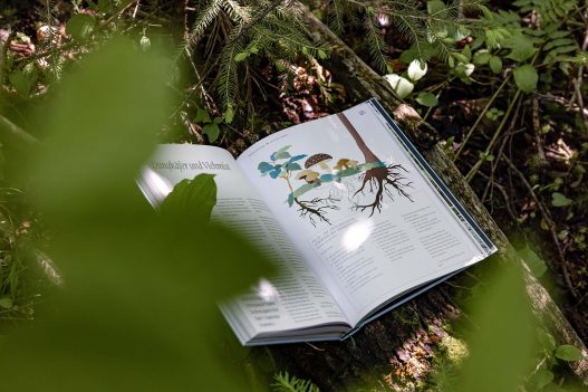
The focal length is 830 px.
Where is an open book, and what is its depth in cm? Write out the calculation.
Position in the image: (329, 223)
Edge pixels: (138, 183), (493, 250)
Apparent span = √((493 - 138)² + (250 - 183)²) = 361 px
Actual span ≈ 31.1 cm
Distance = focal length × actual span / apparent span = 830 × 31.1 / 361 = 71.5 cm
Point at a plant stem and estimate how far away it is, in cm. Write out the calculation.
Position in the image: (493, 139)
Edge pixels: (468, 181), (520, 89)
Apparent span = √((520 - 468)² + (181 - 89)²) = 106 px
Actual span ≈ 11.6 cm
Distance = focal length × actual span / apparent span = 830 × 11.6 / 106 = 90.8 cm
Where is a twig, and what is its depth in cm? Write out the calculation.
Position in the image: (548, 223)
Edge pixels: (505, 155), (577, 297)
Apparent span = √((577 - 505)² + (297 - 155)²) = 159 px
Actual span ≈ 17.2 cm
Distance = focal length × actual span / apparent span = 830 × 17.2 / 159 = 89.8 cm
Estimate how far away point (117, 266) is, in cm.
34.7
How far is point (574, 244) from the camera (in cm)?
90.1
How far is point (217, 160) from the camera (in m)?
0.74
